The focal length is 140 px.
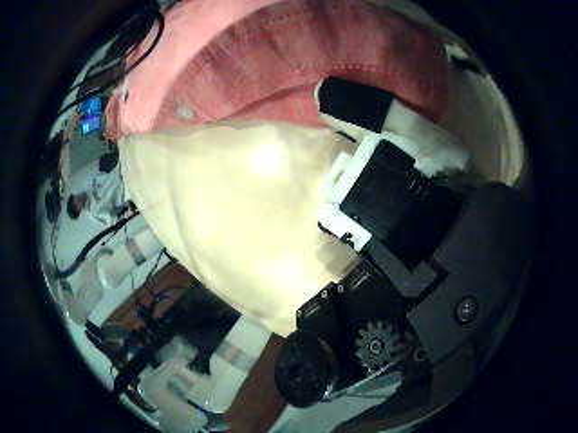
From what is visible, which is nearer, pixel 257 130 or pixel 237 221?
pixel 257 130

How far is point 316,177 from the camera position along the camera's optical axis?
73 mm

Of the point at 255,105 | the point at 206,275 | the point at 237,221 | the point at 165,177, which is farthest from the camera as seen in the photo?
the point at 206,275

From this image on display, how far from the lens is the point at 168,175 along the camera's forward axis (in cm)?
13.8

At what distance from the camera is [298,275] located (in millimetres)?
116

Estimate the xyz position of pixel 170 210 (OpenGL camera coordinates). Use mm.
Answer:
(-183, 4, -178)

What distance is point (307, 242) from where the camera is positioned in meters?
0.095

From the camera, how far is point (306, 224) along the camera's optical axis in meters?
0.089

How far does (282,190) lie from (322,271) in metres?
0.071

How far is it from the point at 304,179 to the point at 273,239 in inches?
2.15

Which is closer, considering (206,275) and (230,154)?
(230,154)

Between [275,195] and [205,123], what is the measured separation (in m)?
0.081

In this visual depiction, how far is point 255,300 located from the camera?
0.612 ft

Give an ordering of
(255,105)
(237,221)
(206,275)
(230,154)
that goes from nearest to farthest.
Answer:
(255,105) < (230,154) < (237,221) < (206,275)

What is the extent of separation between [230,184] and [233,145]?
3.1 cm

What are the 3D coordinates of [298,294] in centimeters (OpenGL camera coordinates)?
(1.5, -8.8, -13.1)

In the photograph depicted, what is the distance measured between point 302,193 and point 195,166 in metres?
0.102

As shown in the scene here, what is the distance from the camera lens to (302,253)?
0.334 feet

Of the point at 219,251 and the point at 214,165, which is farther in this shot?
the point at 219,251

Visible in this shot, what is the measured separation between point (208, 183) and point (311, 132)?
95 mm

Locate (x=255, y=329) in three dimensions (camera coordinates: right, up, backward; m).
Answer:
(-0.070, -0.278, -0.256)

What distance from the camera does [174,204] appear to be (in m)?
0.163

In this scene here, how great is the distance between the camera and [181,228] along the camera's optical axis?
0.607ft
